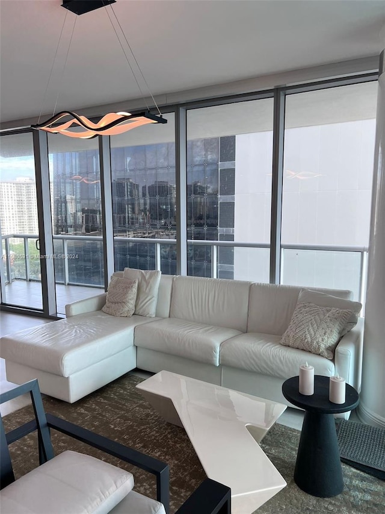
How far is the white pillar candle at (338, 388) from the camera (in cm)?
191.7
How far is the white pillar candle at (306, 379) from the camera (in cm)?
201.6
